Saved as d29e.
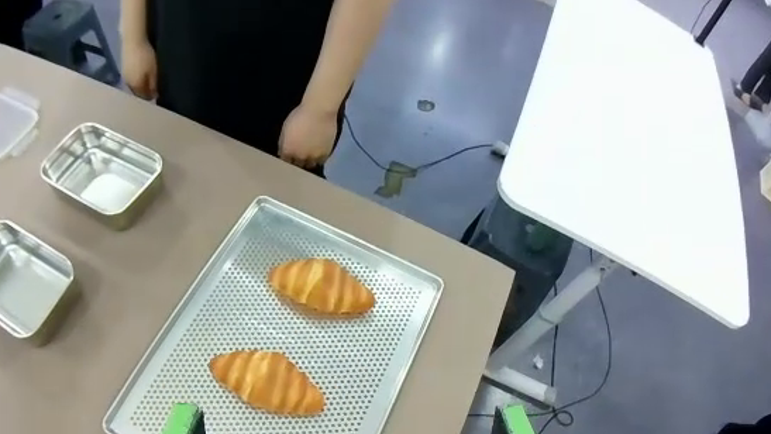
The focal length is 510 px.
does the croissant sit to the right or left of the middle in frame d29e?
left
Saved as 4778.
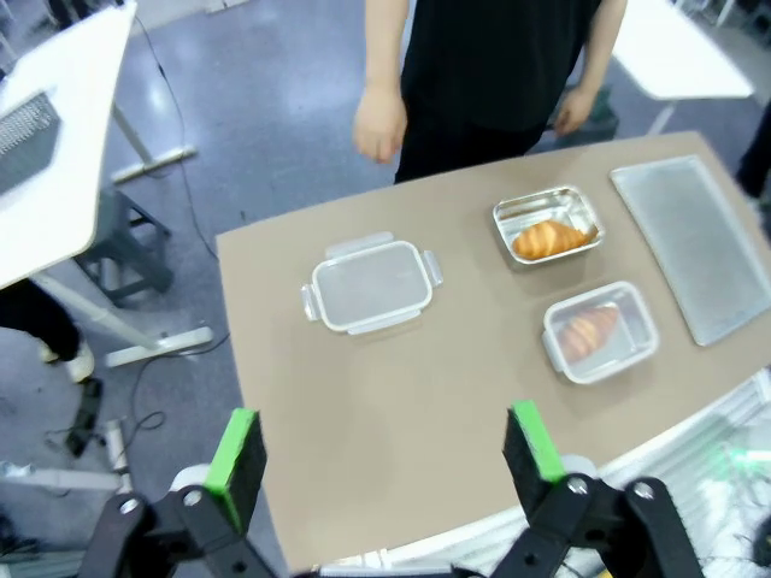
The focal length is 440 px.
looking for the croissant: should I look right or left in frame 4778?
right
